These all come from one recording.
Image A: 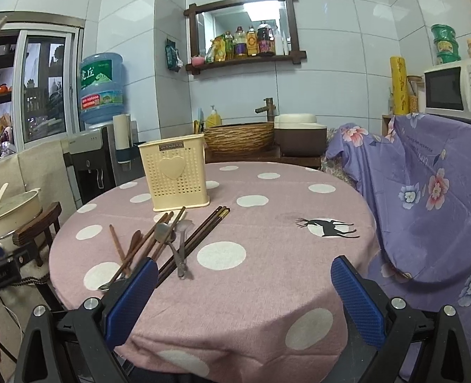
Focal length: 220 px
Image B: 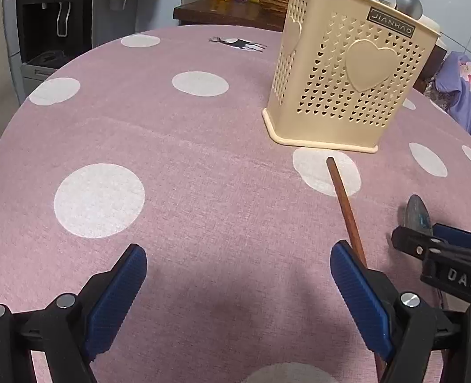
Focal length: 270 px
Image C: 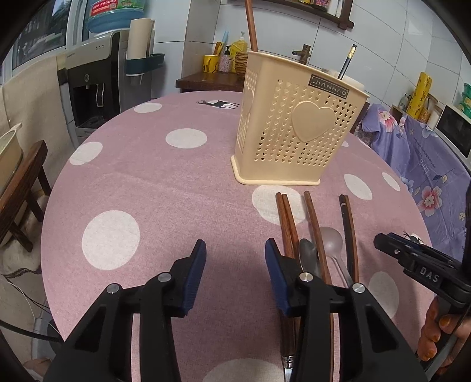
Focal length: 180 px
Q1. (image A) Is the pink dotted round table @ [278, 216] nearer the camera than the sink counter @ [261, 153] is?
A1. Yes

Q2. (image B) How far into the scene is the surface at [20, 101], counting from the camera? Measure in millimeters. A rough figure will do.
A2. 702 millimetres

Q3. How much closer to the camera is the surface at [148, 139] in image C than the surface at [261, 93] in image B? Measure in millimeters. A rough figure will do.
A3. 56 millimetres

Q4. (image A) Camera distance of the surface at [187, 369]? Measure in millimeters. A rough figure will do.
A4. 174 millimetres

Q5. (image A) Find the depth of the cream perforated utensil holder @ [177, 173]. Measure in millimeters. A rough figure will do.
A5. 447 millimetres

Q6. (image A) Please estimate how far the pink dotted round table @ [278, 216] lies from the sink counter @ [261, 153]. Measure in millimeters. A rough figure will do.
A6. 660 millimetres

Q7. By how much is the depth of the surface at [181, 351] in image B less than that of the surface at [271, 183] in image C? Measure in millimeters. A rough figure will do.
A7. 109 millimetres

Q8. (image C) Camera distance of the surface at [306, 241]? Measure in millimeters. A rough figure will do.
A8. 164 millimetres

